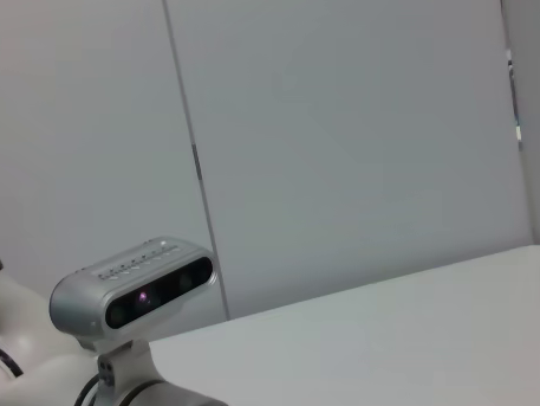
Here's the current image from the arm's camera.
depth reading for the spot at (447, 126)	35.0 inches
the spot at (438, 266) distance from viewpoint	36.3 inches
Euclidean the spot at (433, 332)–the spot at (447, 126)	11.3 inches
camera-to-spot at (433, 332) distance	28.4 inches
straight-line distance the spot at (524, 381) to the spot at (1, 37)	24.6 inches
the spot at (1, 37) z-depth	30.7 inches
